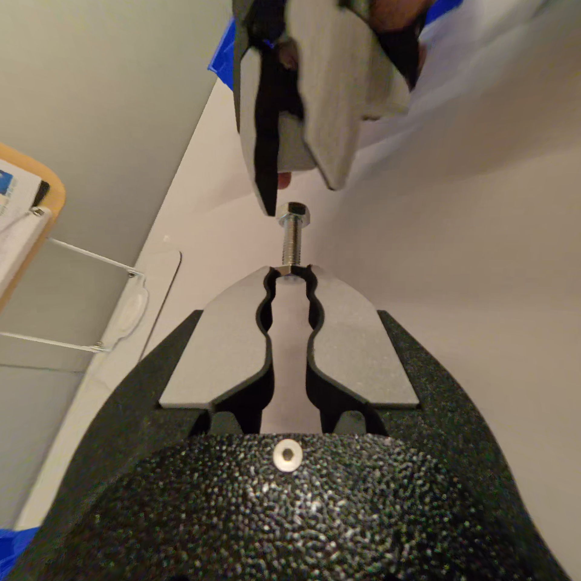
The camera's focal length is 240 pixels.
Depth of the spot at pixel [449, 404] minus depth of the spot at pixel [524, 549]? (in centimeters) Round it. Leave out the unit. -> 2
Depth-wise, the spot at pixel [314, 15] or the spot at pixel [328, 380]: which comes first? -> spot at pixel [328, 380]
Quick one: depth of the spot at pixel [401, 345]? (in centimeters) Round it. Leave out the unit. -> 8
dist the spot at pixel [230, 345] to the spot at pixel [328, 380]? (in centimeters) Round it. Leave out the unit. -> 3
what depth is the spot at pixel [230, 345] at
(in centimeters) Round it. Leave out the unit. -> 8
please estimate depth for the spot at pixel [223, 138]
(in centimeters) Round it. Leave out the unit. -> 49
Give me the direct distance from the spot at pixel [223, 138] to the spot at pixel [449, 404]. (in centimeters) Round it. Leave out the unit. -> 56
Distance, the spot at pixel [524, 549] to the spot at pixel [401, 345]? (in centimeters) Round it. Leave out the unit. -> 5
